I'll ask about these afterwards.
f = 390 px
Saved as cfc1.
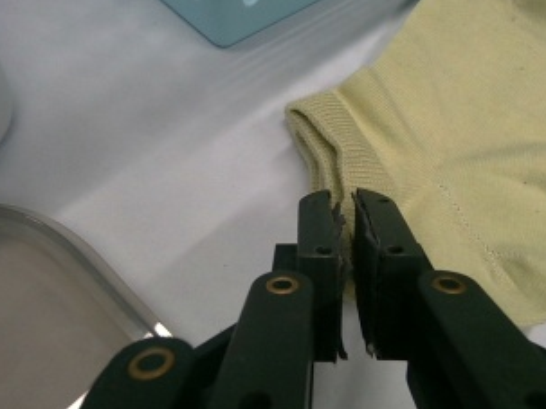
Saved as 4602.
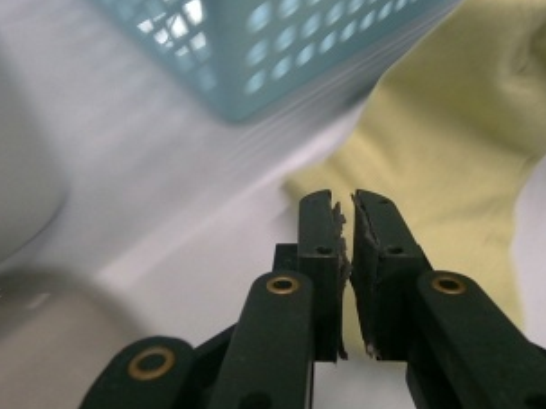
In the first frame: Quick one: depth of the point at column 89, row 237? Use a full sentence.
The range from the camera to the point at column 89, row 237 is 11.3cm.
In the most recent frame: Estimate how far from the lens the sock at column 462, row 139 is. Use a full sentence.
The distance from the camera to the sock at column 462, row 139 is 16.6cm.
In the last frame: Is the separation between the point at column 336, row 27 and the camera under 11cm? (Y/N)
N
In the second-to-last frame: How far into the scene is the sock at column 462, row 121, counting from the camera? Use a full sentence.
The z-distance from the camera to the sock at column 462, row 121 is 14.4cm.
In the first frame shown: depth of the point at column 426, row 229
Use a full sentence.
The range from the camera to the point at column 426, row 229 is 11.2cm.
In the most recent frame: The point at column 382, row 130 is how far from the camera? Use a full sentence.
The photo places the point at column 382, row 130 at a depth of 17.1cm.
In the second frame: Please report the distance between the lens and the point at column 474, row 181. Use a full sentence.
Seen from the camera, the point at column 474, row 181 lies at a depth of 16.5cm.
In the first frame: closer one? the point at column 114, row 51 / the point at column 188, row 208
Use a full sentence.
Of the point at column 114, row 51 and the point at column 188, row 208, the camera is closer to the point at column 188, row 208.
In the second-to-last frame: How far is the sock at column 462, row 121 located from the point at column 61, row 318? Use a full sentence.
The estimated distance from the point at column 61, row 318 to the sock at column 462, row 121 is 14.5cm.
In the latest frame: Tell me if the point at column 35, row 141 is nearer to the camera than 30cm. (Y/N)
Y
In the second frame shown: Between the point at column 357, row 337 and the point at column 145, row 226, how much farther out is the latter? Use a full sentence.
Depth-wise, the point at column 145, row 226 exceeds the point at column 357, row 337 by 2.6cm.
